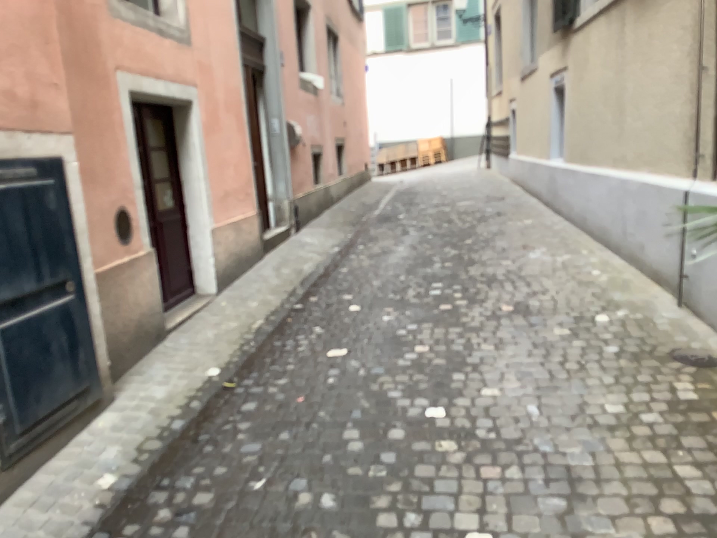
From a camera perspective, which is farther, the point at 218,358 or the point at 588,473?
the point at 218,358

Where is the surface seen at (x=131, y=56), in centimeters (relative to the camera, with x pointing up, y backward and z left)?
(140, -390, 146)

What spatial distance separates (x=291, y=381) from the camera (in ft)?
11.4

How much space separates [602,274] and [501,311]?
4.05 feet

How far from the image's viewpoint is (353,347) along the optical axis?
389 cm

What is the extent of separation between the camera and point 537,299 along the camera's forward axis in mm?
4453

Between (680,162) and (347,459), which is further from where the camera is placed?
(680,162)

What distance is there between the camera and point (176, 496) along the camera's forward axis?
2473mm

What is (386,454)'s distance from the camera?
104 inches

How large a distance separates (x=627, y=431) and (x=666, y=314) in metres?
1.64

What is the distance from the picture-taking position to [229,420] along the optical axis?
3.08 metres

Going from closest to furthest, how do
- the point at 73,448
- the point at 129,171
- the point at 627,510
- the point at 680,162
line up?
the point at 627,510 < the point at 73,448 < the point at 129,171 < the point at 680,162

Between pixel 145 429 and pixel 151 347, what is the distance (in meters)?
1.10

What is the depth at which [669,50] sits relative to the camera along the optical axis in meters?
4.20

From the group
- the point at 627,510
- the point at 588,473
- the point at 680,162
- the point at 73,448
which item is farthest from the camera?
the point at 680,162

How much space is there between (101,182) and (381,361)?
1962 millimetres

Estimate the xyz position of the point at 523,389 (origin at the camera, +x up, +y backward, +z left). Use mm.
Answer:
(-632, -3111, -901)

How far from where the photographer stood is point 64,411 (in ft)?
9.41

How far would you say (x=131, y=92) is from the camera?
4.09 metres

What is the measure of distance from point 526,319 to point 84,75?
316 cm

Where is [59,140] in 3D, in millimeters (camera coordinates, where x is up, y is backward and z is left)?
(624, -2859, 1419)

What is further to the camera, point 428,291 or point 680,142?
point 428,291

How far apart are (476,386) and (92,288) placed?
2102 millimetres
